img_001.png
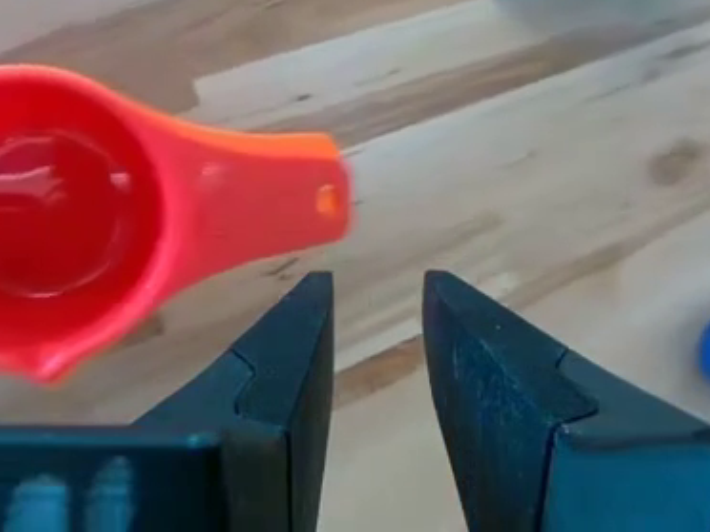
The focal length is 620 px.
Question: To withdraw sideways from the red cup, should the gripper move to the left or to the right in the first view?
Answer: Right.

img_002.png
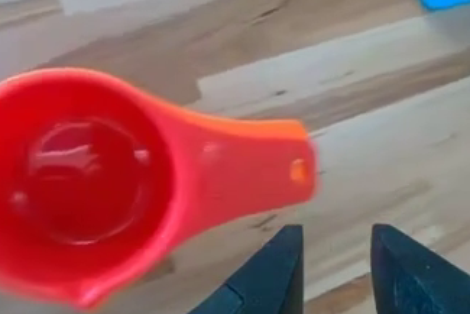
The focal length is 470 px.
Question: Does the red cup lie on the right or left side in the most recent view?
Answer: Left.

